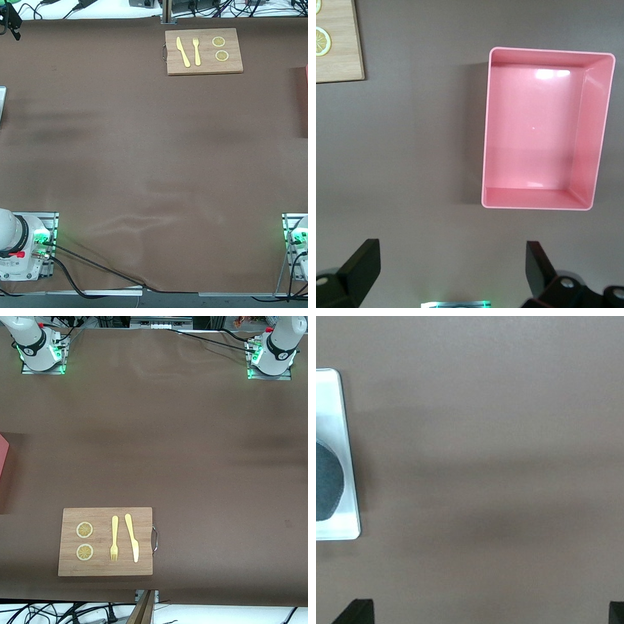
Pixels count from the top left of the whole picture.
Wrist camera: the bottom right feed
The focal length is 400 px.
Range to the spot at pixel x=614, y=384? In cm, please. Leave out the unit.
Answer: 51.2
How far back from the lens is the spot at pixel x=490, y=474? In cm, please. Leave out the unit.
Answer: 56.2
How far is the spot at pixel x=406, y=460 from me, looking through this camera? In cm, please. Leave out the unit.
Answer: 57.2
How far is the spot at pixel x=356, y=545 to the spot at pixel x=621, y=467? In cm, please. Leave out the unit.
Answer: 40.3
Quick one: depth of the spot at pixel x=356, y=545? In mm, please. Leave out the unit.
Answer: 613
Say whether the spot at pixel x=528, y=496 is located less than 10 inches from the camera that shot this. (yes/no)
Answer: no
